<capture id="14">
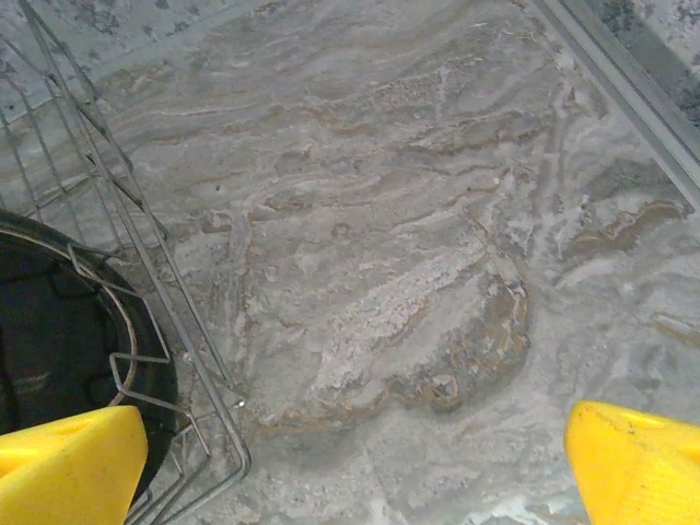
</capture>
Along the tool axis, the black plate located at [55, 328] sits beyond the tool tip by fifteen centimetres.
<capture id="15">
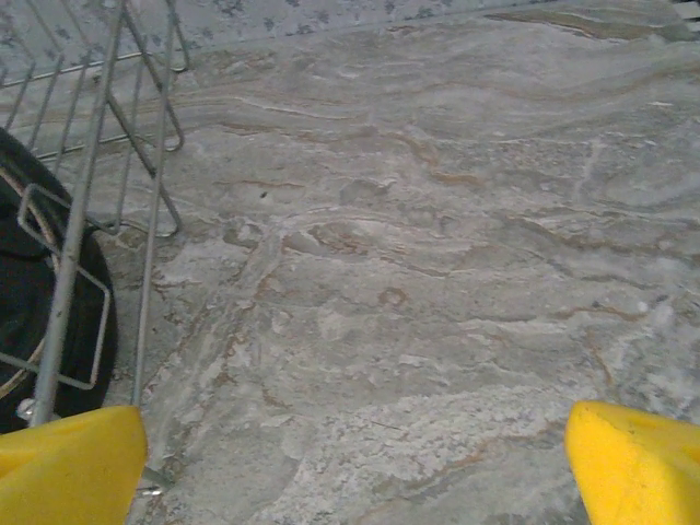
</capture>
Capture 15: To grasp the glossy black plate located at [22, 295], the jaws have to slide left.
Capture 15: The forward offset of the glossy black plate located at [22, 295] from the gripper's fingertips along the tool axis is ten centimetres.
